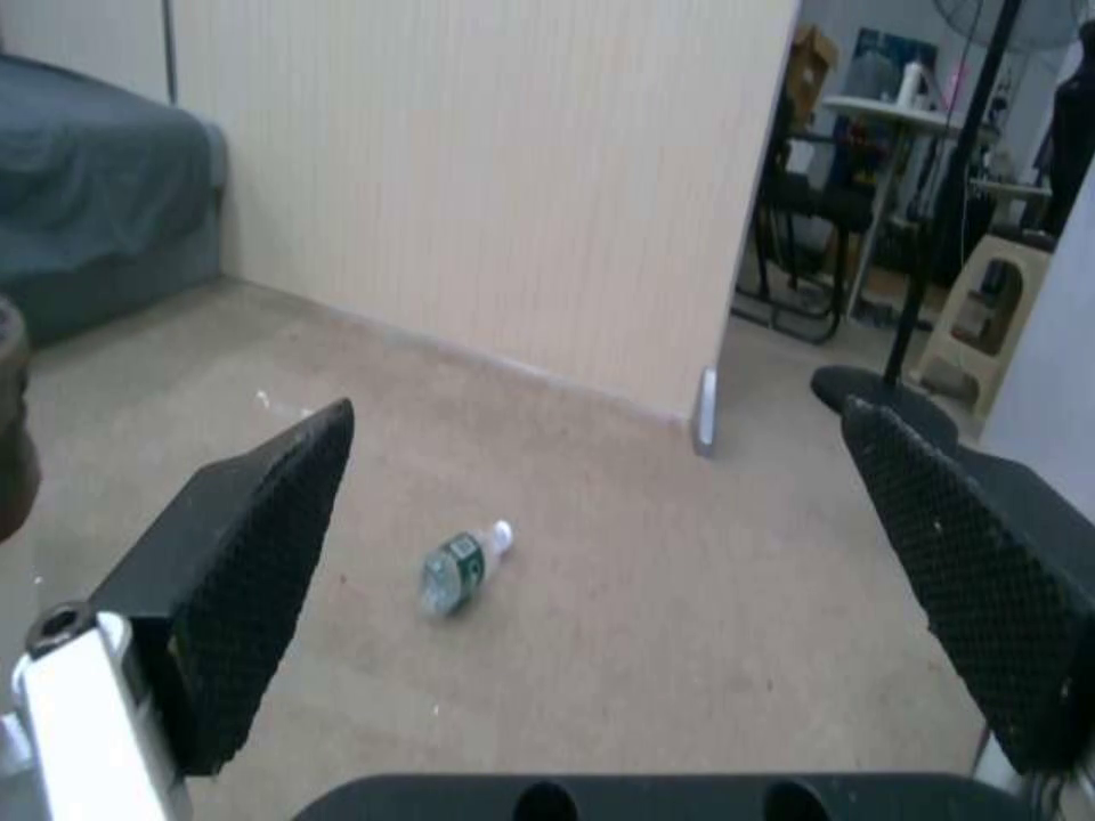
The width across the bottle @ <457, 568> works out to 7 cm.
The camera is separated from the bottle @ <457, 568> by 67 cm.
